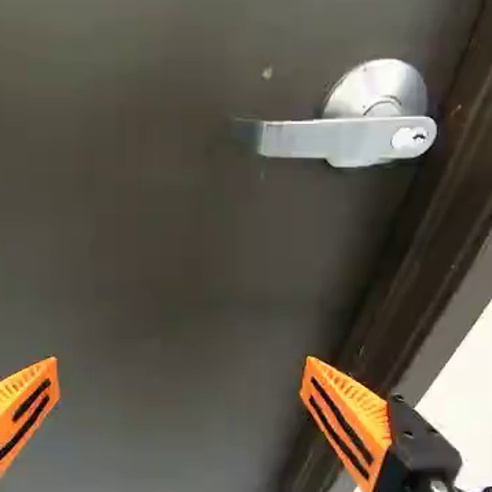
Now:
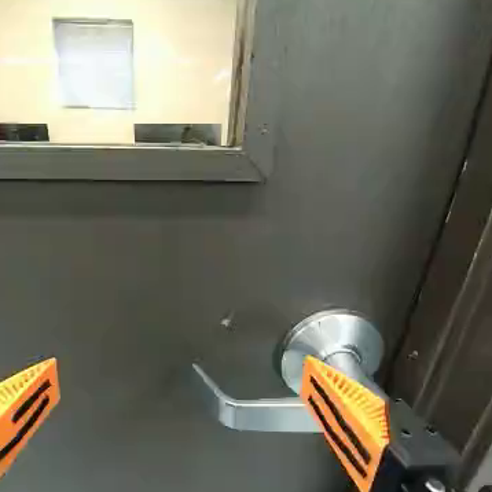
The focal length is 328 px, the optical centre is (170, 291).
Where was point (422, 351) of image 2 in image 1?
[464, 106]
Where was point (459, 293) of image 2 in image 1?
out of view
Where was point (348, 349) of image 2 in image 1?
[389, 99]
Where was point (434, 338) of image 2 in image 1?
[479, 83]
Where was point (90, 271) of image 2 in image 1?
[130, 7]
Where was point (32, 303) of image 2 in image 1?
[73, 51]
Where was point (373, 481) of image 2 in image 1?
on the gripper
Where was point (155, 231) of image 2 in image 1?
out of view
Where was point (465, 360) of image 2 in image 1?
out of view
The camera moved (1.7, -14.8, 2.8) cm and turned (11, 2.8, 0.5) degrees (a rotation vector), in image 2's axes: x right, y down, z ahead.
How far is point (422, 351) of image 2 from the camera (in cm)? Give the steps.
Same point in image 1: (464, 106)
Lens distortion: too large to triangulate
Depth by eye ≈ 26.2 cm
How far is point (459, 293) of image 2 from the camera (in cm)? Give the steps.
Same point in image 1: out of view, so can't triangulate
Depth by eye ≈ 23.2 cm
